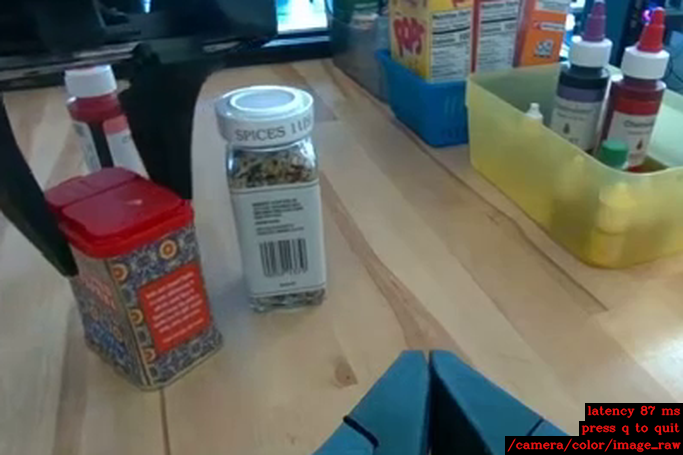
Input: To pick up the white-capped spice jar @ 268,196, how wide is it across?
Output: About 4.2 centimetres, judging by the image.
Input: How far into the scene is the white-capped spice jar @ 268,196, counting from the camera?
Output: Roughly 25.9 centimetres from the viewpoint.
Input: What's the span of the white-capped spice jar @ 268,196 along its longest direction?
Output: Maybe 11.0 centimetres.
